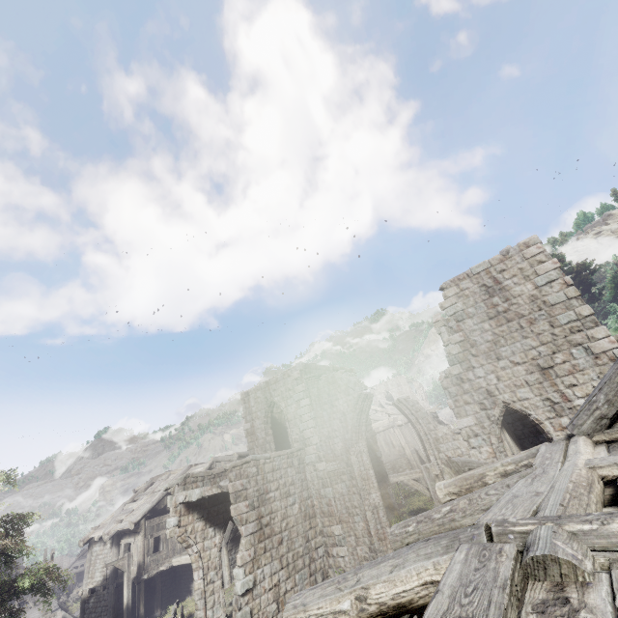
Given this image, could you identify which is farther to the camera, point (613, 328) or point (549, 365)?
point (613, 328)

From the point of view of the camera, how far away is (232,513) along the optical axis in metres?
12.8

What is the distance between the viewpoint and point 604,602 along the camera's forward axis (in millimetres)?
1506

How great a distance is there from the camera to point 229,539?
22.9 m

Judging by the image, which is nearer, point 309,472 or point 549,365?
point 549,365

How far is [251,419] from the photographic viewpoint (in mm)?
20484

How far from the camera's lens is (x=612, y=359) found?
34.5 feet

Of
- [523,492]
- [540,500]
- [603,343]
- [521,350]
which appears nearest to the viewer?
[540,500]

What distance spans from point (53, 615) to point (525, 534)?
41.6 metres

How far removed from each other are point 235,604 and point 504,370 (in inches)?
539

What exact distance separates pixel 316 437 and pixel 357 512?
12.8 feet

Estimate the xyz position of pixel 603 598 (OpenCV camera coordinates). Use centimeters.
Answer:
(146, 144, 153)

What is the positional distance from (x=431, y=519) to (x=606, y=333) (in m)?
10.7

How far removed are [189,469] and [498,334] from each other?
25072 mm

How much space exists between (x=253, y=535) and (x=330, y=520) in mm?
4244

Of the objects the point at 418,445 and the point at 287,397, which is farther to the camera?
the point at 418,445

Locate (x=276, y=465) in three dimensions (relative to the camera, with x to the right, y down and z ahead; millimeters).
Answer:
(-1626, 7887, 15531)

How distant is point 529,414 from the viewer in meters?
11.6

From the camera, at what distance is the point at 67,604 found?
35.0m

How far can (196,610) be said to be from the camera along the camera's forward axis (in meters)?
13.1

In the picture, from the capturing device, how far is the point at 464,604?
63.1 inches

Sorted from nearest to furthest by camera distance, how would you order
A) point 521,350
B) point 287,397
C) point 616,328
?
point 521,350 → point 287,397 → point 616,328

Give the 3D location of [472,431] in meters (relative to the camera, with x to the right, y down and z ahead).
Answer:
(6.71, 5.01, 12.66)
